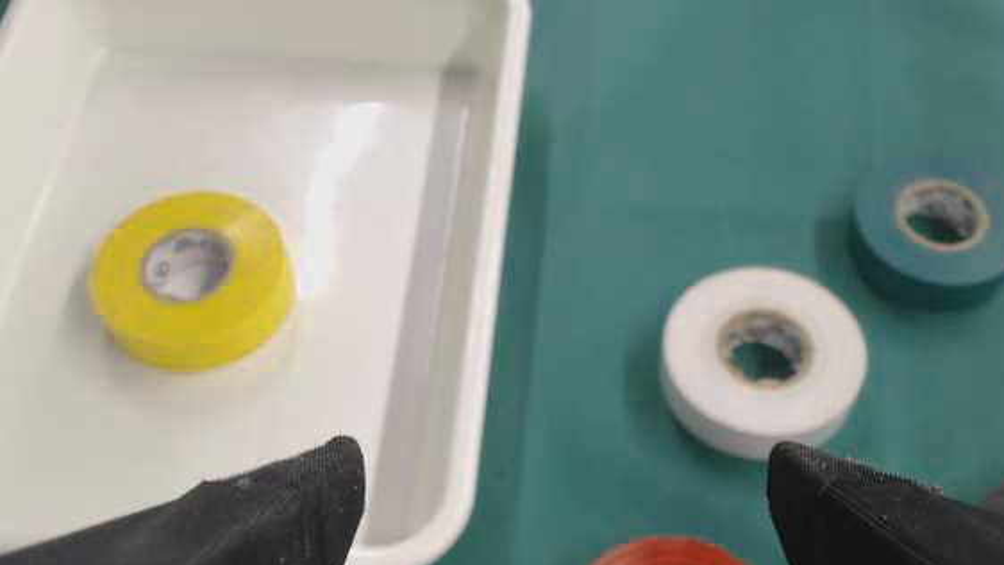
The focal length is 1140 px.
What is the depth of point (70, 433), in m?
0.424
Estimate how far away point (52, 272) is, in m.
0.462
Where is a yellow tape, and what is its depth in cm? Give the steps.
Position in the image: (192, 278)
Opposite edges: (97, 309), (286, 255)
Apparent size = √((286 − 97)² + (309 − 255)²) = 197 px
True size ≈ 7.3 cm
Depth = focal length × true size ÷ apparent size = 1140 × 7.3 ÷ 197 = 42.2 cm
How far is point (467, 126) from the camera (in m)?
0.506
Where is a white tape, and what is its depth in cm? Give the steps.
Position in the image: (740, 410)
Opposite edges: (661, 363), (865, 363)
Apparent size = 865 − 661 = 204 px
True size ≈ 7.6 cm
Depth = focal length × true size ÷ apparent size = 1140 × 7.6 ÷ 204 = 42.5 cm
